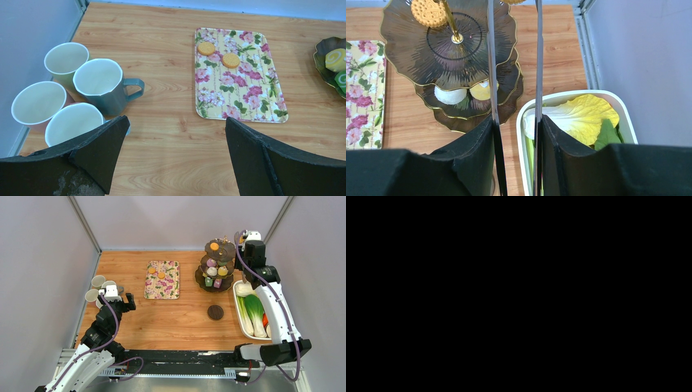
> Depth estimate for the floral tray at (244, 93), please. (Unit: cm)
43.4
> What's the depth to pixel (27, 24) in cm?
40.3
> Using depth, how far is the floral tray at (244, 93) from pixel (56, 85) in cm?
40.1
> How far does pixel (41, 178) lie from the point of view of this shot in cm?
5.6
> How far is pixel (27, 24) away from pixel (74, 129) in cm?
29.6
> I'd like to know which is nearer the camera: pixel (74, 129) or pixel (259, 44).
pixel (74, 129)
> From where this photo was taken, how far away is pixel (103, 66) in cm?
33.3
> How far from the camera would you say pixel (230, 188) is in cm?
33.3
